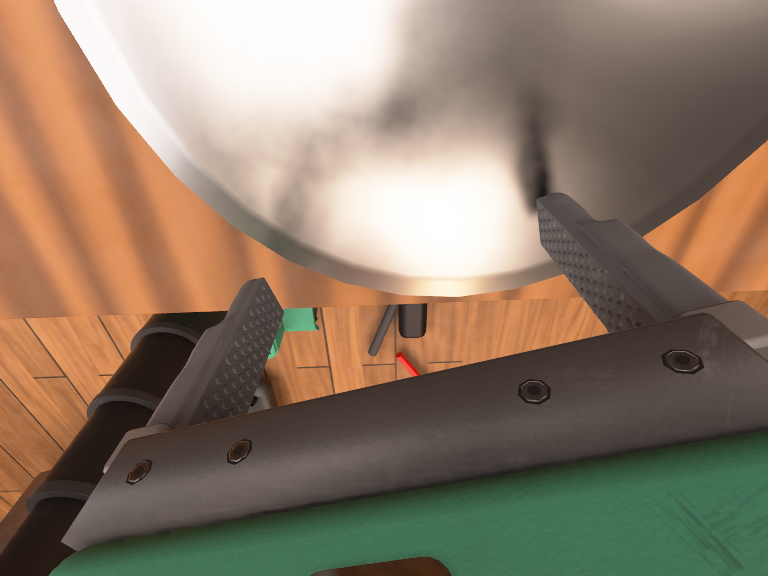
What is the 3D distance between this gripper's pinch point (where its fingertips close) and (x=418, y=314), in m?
1.119

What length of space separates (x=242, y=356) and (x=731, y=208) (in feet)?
0.895

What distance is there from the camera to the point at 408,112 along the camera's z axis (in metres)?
0.128

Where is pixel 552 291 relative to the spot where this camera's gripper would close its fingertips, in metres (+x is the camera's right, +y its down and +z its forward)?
(0.105, 0.014, 0.094)

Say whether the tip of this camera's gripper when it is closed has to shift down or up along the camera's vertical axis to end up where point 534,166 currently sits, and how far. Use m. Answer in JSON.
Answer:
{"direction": "up", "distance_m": 0.034}

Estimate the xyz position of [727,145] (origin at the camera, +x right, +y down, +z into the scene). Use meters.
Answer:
(0.126, -0.052, 0.137)

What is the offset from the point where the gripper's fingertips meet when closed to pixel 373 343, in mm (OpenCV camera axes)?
(-44, 215, 1222)

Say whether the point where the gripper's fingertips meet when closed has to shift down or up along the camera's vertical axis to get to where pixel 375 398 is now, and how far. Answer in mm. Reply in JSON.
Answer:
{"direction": "down", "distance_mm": 31}

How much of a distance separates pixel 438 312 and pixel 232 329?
1.234m

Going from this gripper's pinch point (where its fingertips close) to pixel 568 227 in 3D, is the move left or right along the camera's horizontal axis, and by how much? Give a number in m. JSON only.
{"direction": "right", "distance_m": 0.051}

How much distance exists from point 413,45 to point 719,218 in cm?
21.6

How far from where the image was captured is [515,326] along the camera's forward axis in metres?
1.381

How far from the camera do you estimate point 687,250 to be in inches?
9.09

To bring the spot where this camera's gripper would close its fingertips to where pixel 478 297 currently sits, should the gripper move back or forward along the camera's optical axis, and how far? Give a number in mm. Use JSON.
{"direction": "forward", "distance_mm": 95}

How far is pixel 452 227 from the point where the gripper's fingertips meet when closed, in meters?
0.026

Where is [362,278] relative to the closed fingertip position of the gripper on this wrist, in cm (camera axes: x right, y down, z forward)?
(-1.6, 0.7, 1.7)

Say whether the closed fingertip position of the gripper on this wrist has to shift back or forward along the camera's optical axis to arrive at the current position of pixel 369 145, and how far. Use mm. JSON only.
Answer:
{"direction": "back", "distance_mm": 18}

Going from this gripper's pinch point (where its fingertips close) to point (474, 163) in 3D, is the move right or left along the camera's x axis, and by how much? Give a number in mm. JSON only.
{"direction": "right", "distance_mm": 28}

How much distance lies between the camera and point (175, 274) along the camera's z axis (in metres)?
0.232

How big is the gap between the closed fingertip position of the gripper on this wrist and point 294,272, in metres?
0.102
